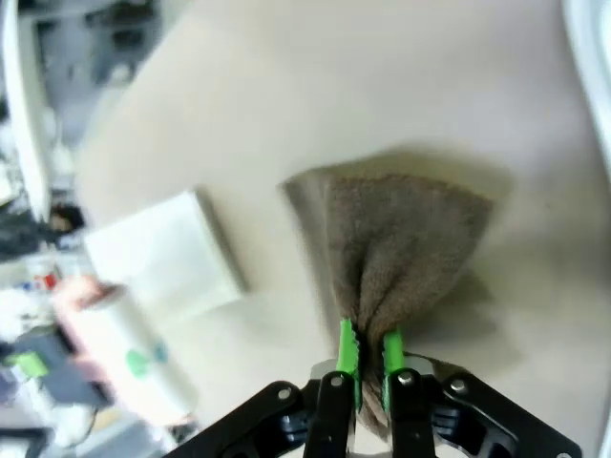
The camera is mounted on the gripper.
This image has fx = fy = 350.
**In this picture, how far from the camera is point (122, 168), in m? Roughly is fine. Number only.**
0.41

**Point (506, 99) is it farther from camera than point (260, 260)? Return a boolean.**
false

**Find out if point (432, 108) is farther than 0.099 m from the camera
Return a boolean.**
true

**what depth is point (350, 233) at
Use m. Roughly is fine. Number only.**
0.15

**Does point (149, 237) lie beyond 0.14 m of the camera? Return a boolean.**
true

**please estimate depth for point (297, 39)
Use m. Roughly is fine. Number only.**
0.18

